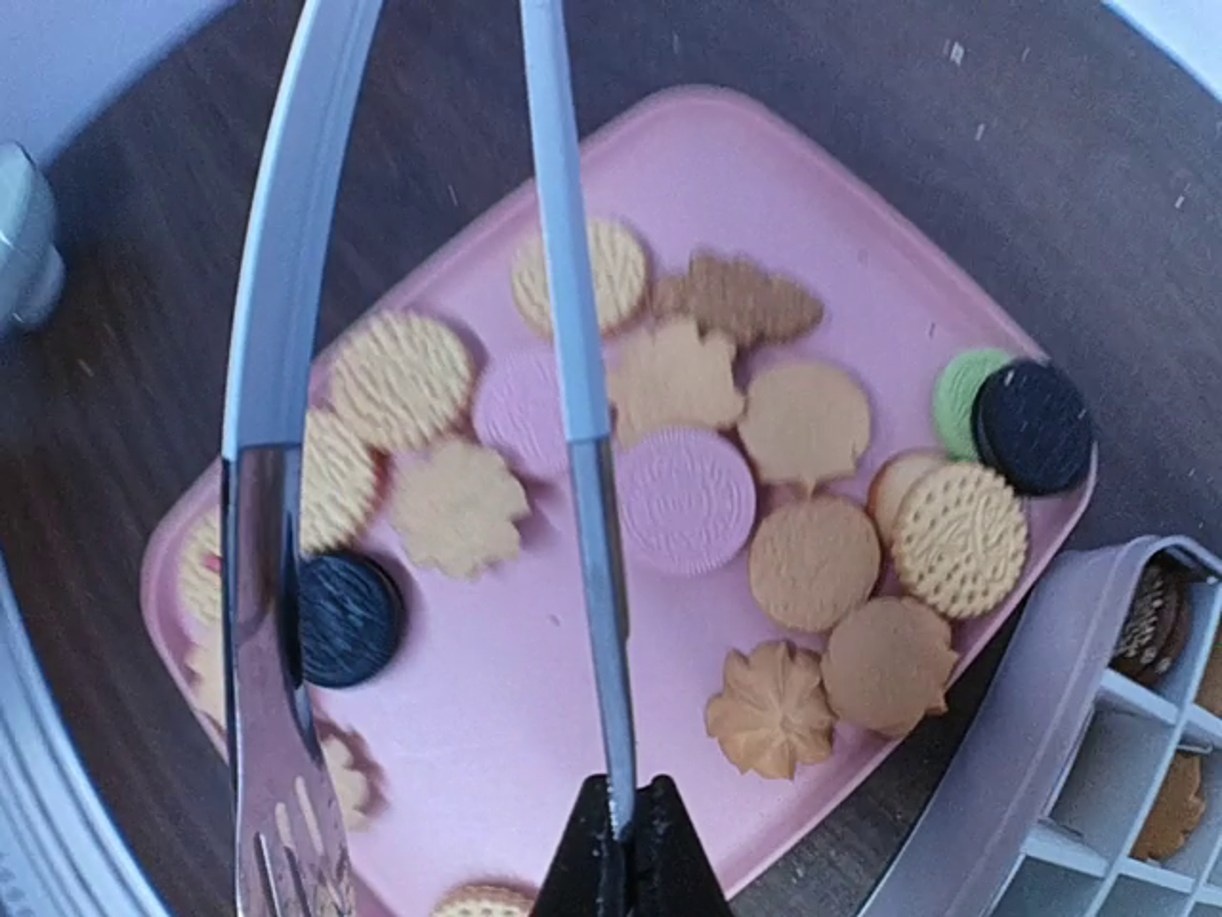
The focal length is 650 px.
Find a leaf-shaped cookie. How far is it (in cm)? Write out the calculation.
Position in the image: (673, 381)
Opposite edges: (662, 325), (681, 425)
Size in the image = sqrt((681 - 662)^2 + (425 - 325)^2) = 102 px
Real size: about 3.2 cm
Distance from the camera = focal length * real size / size in the image = 650 * 3.2 / 102 = 20.4 cm
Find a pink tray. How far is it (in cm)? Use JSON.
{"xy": [478, 725], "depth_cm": 18.9}
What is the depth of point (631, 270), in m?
0.213
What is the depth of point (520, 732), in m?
0.188
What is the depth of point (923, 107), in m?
0.241
